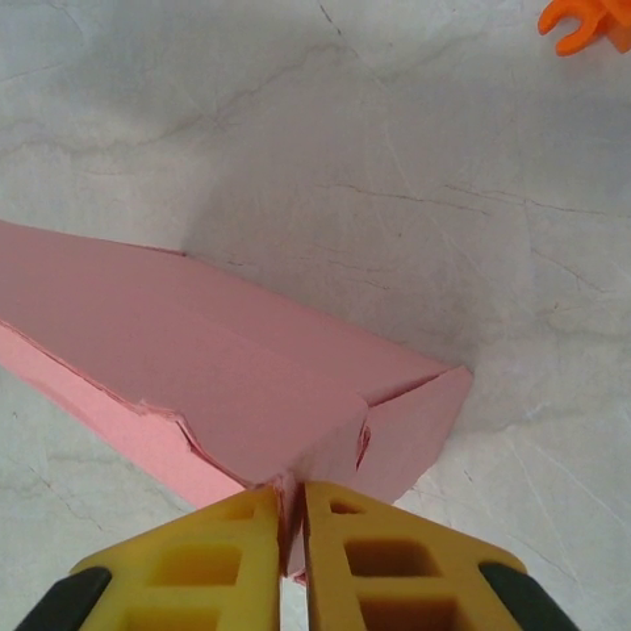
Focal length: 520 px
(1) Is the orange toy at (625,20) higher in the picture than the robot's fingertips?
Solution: yes
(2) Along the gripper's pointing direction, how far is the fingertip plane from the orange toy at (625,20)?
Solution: 10.6 centimetres
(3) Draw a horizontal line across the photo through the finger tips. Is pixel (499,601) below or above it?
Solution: below
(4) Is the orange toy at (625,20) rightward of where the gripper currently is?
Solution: yes
